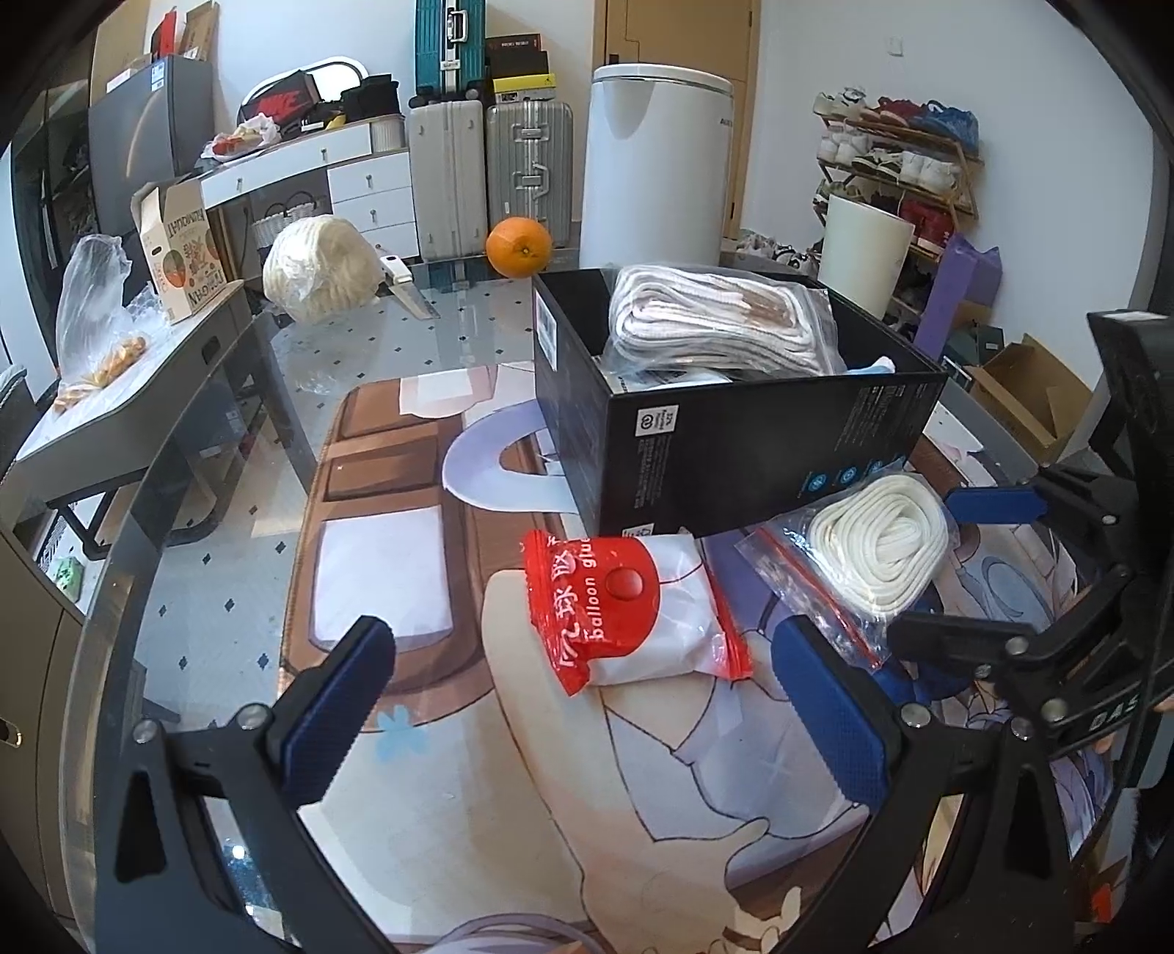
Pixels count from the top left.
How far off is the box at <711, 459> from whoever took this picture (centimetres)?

Its depth is about 14.9 cm.

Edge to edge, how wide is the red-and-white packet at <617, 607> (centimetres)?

Around 6.2 cm across.

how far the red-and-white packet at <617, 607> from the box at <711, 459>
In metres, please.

My estimate is 0.059 m.

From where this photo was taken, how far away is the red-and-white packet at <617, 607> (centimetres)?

Approximately 13.3 cm.

